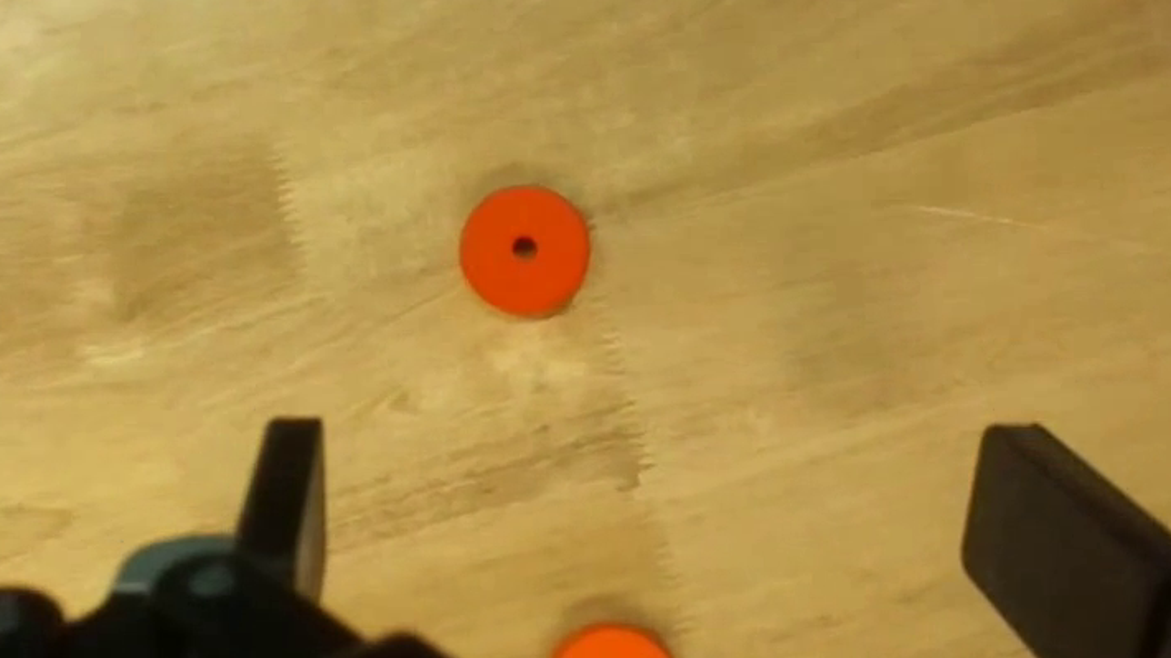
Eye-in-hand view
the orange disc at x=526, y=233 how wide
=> 37mm.
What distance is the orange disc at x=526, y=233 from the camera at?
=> 348mm.
